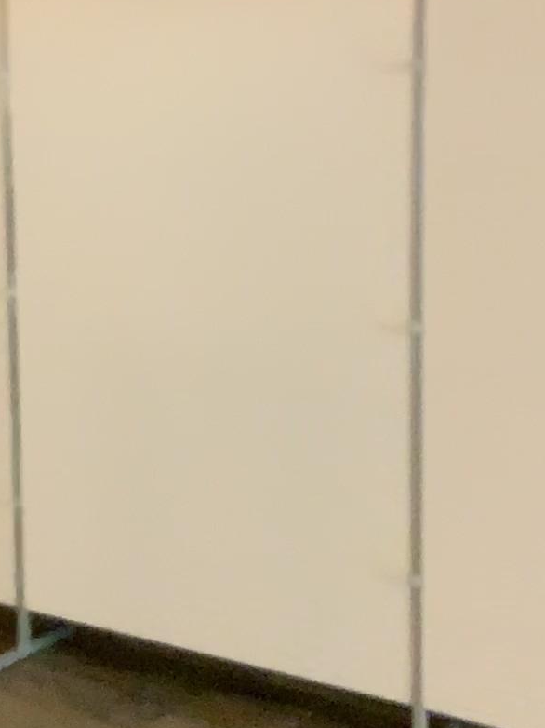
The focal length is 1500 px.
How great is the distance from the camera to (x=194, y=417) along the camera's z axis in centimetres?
384

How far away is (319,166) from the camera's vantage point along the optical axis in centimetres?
354

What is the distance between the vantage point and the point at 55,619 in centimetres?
427

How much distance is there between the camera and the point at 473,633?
11.6 feet

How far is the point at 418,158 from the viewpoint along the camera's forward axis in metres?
3.40

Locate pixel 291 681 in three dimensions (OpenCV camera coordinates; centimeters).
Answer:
(5, 81, 392)

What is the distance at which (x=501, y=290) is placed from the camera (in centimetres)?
335

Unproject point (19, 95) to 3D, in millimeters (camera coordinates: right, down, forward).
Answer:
(-679, -721, 3976)

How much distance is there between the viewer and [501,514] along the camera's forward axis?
3441 millimetres

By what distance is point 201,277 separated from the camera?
12.3ft

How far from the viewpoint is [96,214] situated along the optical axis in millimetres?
3903
